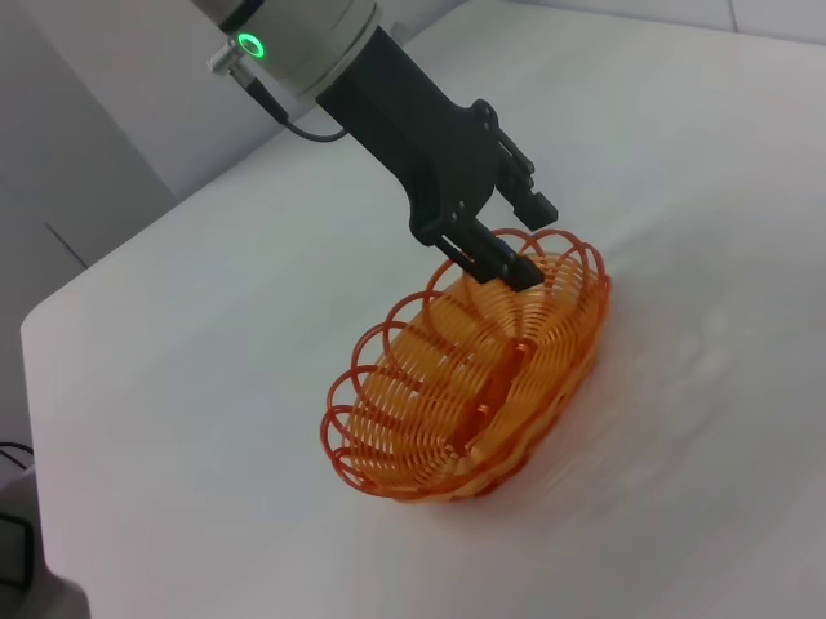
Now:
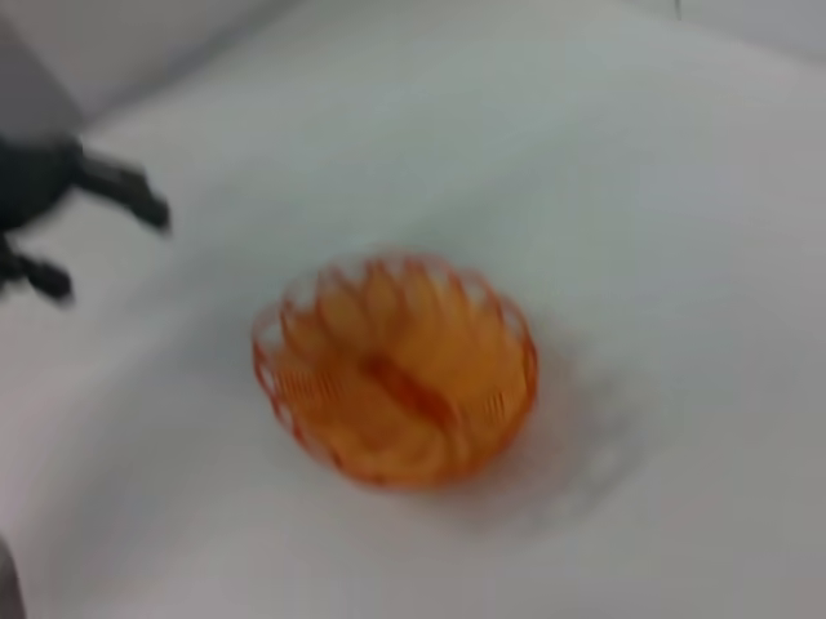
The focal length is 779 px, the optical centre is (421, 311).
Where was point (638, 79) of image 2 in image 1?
[702, 100]
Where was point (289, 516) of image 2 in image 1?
[362, 528]
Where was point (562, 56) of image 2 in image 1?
[623, 92]
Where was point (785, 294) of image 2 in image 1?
out of view
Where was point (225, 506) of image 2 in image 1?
[297, 524]
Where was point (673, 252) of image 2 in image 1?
[753, 244]
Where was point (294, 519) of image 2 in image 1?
[367, 530]
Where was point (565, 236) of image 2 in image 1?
[638, 243]
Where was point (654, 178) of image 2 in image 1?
[728, 181]
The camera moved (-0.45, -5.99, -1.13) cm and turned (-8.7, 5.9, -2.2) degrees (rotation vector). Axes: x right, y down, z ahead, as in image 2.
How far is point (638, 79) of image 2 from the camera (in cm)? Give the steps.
In image 1: (702, 100)
Lens distortion: small
With the camera's turn undone = (702, 100) rotated by (8.7, -5.9, 2.2) degrees = (637, -14)
Disparity in y = -14 - 79 = -93 px
Pixels from centre = -14 - 311 = -325 px
Depth = (focal length * move down - pixels from centre * move ahead) / disparity = (779 * (-5.99) - (-325) * (-1.13)) / (-93) = (-4666.21 - 367.25) / (-93) = -5033.46 / (-93) = 54.1 cm
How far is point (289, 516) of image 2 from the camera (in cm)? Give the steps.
In image 1: (362, 528)
Lens distortion: small
With the camera's turn undone = (362, 528) rotated by (8.7, -5.9, 2.2) degrees = (277, 403)
Disparity in y = 403 - 516 = -113 px
Pixels from centre = 403 - 311 = 92 px
Depth = (focal length * move down - pixels from centre * move ahead) / disparity = (779 * (-5.99) - 92 * (-1.13)) / (-113) = (-4666.21 - (-103.96)) / (-113) = -4562.25 / (-113) = 40.4 cm
